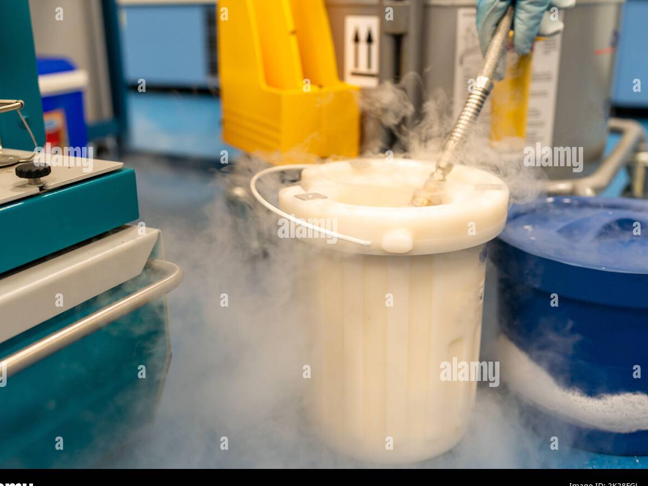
sensor-to-metal hose nozzle distance	106.2cm
sensor-to-metal tube at column 608, row 163 distance	148.0cm
sensor-to-container lid at column 390, row 207 distance	98.0cm
sensor-to-surface at column 379, row 239 distance	93.9cm
sensor-to-white plastic cryogenic container at column 391, row 301 distance	97.3cm
sensor-to-surface at column 12, row 331 distance	86.6cm
the surface at column 341, row 346 depth value	101.3cm
the surface at column 443, row 340 observed depth	99.8cm
